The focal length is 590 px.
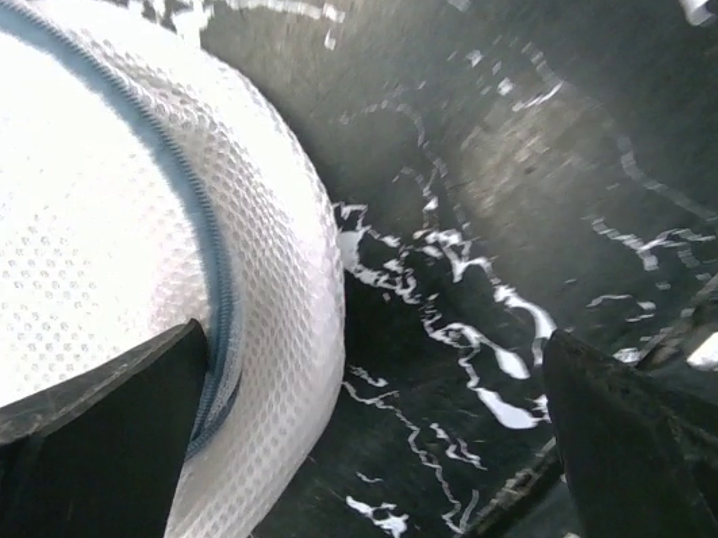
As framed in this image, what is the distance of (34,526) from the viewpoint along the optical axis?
0.260ft

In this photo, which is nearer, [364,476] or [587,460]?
[587,460]

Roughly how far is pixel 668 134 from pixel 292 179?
0.125 metres

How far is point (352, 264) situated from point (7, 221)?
10.1cm

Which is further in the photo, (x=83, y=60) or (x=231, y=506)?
(x=231, y=506)

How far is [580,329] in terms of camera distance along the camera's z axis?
206 mm

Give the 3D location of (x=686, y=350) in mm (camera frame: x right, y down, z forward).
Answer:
(121, 30, 210)

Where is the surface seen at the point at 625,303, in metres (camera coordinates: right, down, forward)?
(0.095, 0.012, 0.204)

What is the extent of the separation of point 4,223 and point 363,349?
4.55 inches

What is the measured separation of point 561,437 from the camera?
131 mm

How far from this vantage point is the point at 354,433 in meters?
0.216

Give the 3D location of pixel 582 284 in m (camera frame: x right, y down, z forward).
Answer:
(0.078, 0.005, 0.202)

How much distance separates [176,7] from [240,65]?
25 millimetres

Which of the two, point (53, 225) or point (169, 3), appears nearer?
point (53, 225)

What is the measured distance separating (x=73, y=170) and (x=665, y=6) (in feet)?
0.594

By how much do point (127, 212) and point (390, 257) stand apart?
0.085m

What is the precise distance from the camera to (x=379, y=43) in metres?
0.183

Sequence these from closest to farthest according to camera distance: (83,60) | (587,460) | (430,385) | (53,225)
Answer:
(587,460) → (83,60) → (53,225) → (430,385)

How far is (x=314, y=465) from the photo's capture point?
219 mm

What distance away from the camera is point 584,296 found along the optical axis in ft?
0.667

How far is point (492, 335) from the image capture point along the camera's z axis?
0.207 metres

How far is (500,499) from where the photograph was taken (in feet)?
0.738

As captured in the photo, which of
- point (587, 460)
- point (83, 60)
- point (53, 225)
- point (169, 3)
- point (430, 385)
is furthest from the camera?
point (430, 385)
